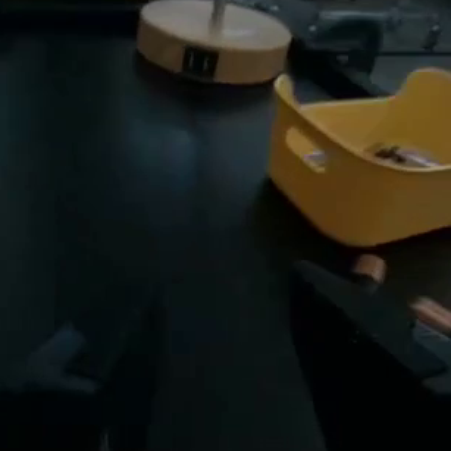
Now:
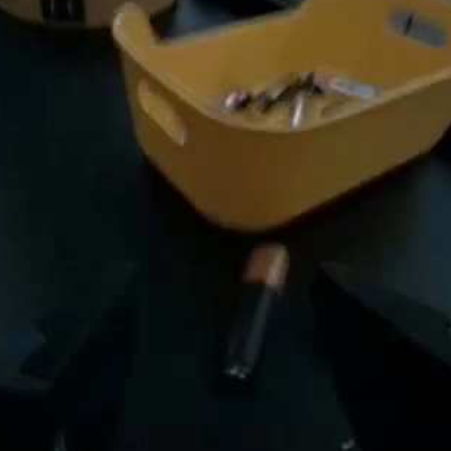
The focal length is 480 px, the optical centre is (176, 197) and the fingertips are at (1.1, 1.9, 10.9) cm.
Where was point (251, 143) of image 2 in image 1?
[373, 175]
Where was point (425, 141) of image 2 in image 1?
out of view
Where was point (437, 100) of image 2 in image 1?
out of view
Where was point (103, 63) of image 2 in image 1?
[216, 111]
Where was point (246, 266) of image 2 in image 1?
[355, 265]
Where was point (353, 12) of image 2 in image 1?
[436, 104]
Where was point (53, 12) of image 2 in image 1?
[191, 66]
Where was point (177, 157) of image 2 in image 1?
[309, 182]
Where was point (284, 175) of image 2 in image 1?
[389, 204]
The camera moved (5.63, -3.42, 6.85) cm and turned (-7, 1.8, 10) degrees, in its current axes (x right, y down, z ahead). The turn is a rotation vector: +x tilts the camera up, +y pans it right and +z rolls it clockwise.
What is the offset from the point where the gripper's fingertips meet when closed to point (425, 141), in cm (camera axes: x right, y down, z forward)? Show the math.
Same point in image 1: out of view, so can't triangulate
Depth: about 20.6 cm
Right of the camera = (x - centre x) * depth / focal length = (425 - 176) * 20.6 / 480 = 10.7 cm
Down from the camera = (y - centre y) * depth / focal length = (141 - 197) * 20.6 / 480 = -2.4 cm
Offset = (right, down, depth) - fingertips = (10.7, -2.4, 20.6) - (1.1, 1.9, 10.9) = (9.6, -4.3, 9.7) cm
Between the fingers? no
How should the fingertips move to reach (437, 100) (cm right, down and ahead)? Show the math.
Same point in image 1: out of view, so can't triangulate
Depth: about 18.0 cm
Right of the camera = (x - centre x) * depth / focal length = (437 - 176) * 18.0 / 480 = 9.8 cm
Down from the camera = (y - centre y) * depth / focal length = (100 - 197) * 18.0 / 480 = -3.6 cm
Offset = (right, down, depth) - fingertips = (9.8, -3.6, 18.0) - (1.1, 1.9, 10.9) = (8.7, -5.5, 7.1) cm
Between the fingers? no
